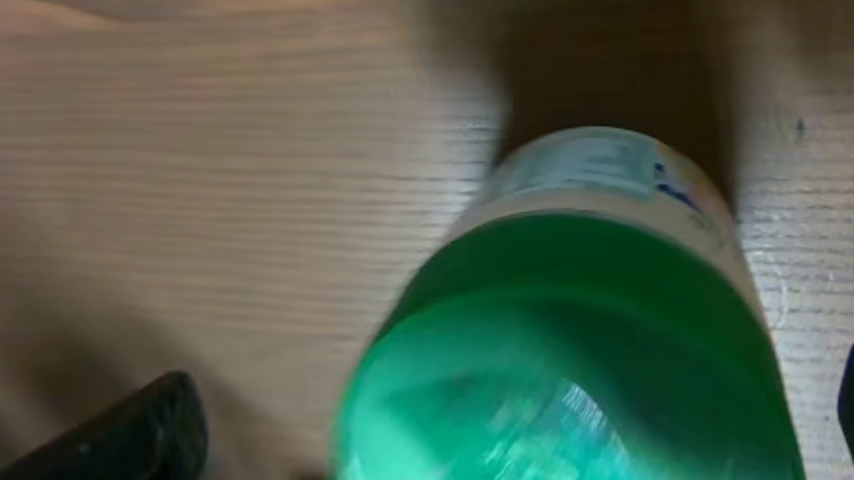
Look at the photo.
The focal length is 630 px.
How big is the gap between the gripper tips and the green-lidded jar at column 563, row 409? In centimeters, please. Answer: roughly 1.6 cm
